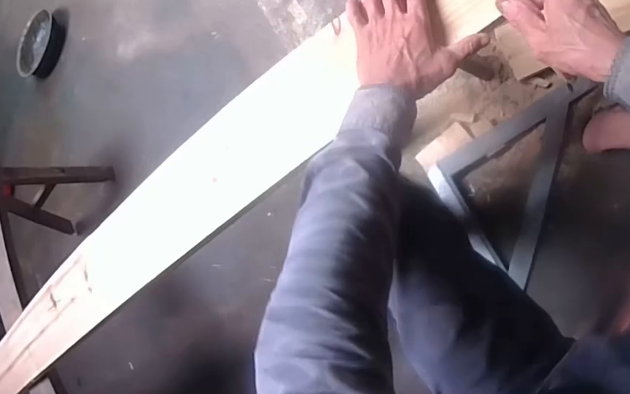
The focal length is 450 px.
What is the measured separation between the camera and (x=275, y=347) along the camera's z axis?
28.9cm

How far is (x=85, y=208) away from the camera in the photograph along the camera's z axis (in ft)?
5.125

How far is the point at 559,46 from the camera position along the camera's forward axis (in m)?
0.312

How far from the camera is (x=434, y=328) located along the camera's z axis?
45.0 cm

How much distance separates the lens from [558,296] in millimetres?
807

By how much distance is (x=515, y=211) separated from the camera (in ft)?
2.778

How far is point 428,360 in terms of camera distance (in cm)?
46.2

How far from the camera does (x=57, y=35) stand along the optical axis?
1.767 metres

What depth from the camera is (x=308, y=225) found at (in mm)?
335
